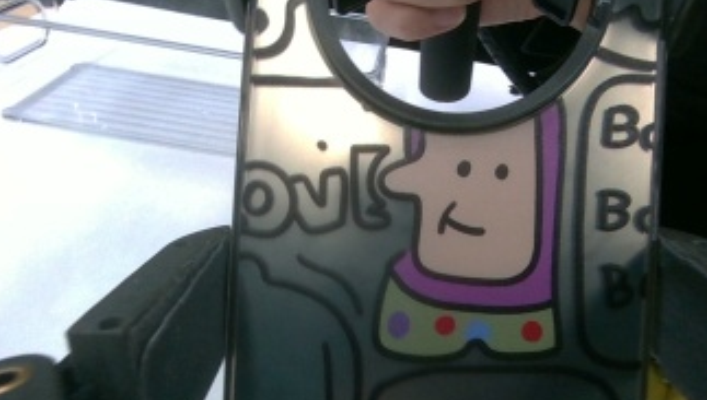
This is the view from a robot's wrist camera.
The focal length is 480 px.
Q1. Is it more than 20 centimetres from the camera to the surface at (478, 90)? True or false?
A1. true

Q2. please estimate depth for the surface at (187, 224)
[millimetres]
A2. Roughly 275 millimetres from the viewpoint.

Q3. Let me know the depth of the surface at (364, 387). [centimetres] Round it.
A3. I'd estimate 8 centimetres.

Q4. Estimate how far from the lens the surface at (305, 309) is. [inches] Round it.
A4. The camera is 3 inches from the surface at (305, 309).

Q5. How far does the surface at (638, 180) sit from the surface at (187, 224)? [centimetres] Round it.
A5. They're about 24 centimetres apart.

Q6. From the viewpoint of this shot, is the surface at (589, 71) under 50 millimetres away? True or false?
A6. false

